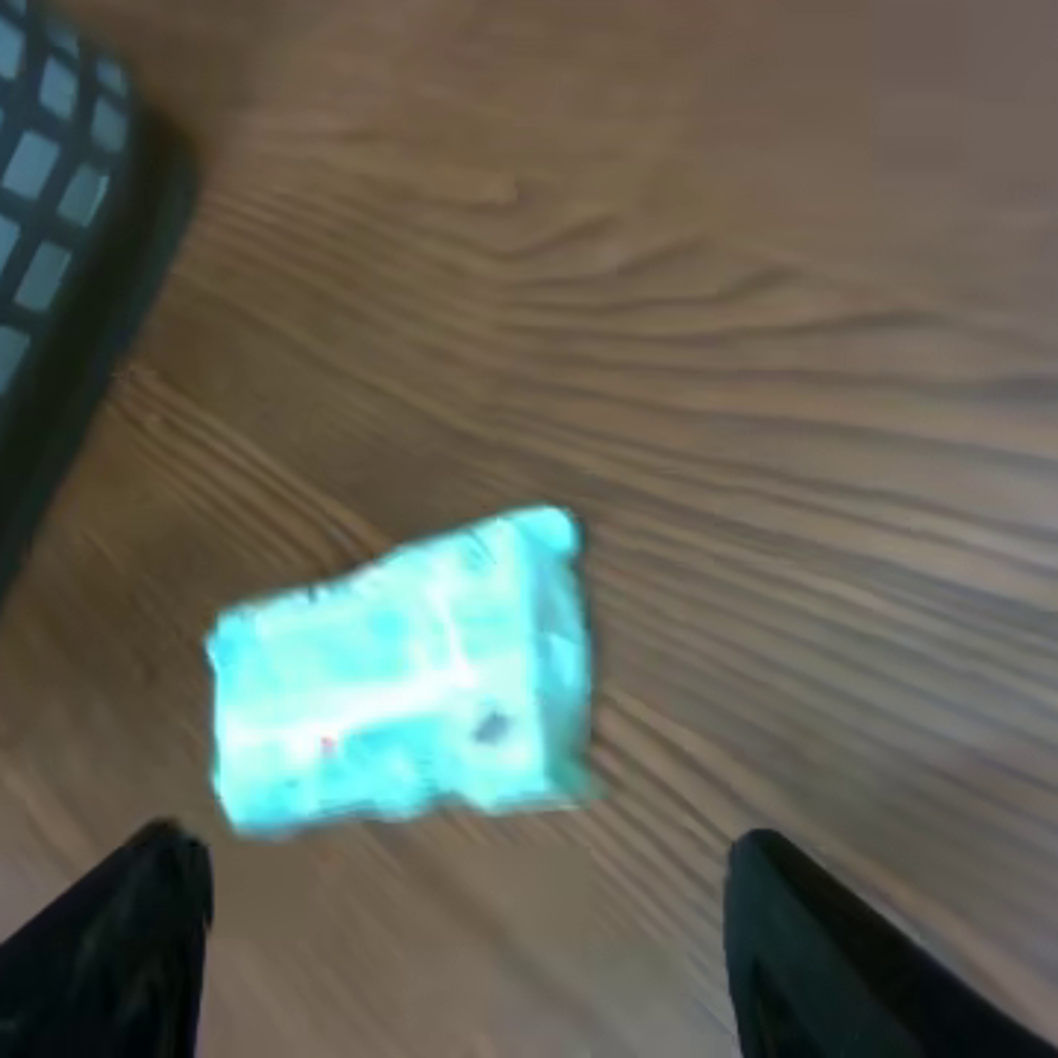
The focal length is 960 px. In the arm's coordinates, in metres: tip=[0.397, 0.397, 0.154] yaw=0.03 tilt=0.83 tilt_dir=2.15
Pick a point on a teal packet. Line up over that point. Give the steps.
Teal packet: at (401, 671)
Spot straight below the gripper: (813, 818)
Error right in the picture ~ -0.104 m
Error up in the picture ~ 0.036 m
Picture right, in the arm's axes = (cos(yaw), sin(yaw)) = (cos(0.03), sin(0.03)) = (1.000, 0.030)
Picture up, in the arm's axes = (-sin(yaw), cos(yaw)) = (-0.030, 1.000)
Move = error right * picture right + error up * picture up = -0.104 * (1.000, 0.030) + 0.036 * (-0.030, 1.000) = (-0.105, 0.033) m
Target = tip + move = (0.397, 0.397) + (-0.105, 0.033) = (0.292, 0.430) m
Length of the move = sqrt((-0.105)**2 + 0.033**2) = 0.110 m
Already lined up (within 0.02 m)? 0.110 >= 0.02, so no
